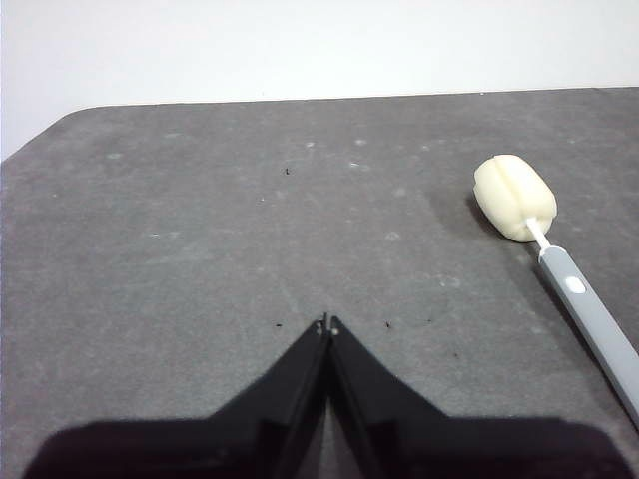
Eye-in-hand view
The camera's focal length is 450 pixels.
Tell me the distance from the viewpoint to point <600, 62>. Tell me briefly.
About 0.719 m.
Any idea how far point <551, 330> is from the cup brush at <559, 259>? Tell me briefly.
approx 0.055 m
Check whether the distance from the camera to the cup brush at <559, 259> exceeds 0.14 m. Reply YES or NO.
YES
Estimate the real-world distance between point <58, 50> and point <225, 168>. Tell me briefly.
About 0.364 m.
